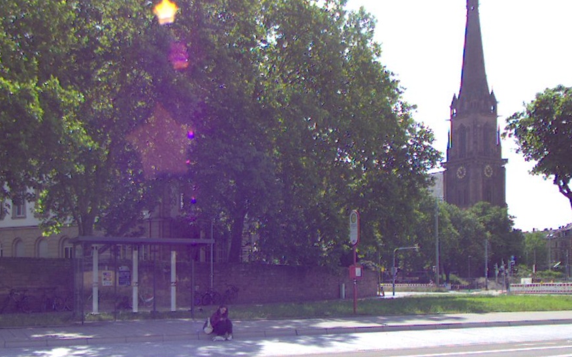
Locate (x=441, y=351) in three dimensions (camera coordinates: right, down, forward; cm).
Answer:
(321, 349, 1371)

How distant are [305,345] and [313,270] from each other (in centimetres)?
3117

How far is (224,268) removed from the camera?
36328mm

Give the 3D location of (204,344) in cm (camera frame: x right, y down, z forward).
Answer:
(-193, 378, 1482)

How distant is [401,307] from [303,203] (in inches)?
689

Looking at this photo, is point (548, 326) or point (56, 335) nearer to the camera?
point (56, 335)

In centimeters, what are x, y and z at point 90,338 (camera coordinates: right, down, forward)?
(-488, 381, 1529)

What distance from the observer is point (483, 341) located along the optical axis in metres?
16.2

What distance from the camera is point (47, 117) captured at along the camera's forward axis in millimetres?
19348

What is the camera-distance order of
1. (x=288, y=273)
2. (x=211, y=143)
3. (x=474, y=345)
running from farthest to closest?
(x=288, y=273), (x=211, y=143), (x=474, y=345)

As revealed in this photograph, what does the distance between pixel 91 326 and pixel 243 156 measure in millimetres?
12591

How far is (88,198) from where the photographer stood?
2811 cm

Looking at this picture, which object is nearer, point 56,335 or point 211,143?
point 56,335

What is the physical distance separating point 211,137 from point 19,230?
35029 mm

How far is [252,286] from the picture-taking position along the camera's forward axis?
38.6m

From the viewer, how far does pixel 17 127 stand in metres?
18.5

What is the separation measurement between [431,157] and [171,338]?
119ft

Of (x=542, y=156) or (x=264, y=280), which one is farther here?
(x=264, y=280)

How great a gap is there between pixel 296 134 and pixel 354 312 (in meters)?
15.5

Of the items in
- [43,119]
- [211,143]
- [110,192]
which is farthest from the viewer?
[110,192]

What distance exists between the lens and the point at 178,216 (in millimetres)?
43529

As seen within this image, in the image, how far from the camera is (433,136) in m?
49.0

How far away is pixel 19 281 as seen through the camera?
25.4m
